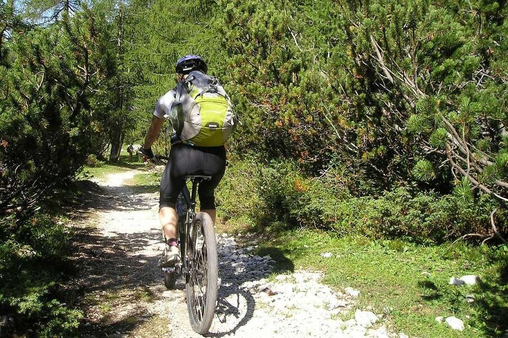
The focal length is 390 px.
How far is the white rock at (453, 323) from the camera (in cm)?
337.7
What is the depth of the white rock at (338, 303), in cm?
389.6
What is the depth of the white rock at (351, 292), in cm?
412.1
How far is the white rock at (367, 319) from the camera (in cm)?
353.1
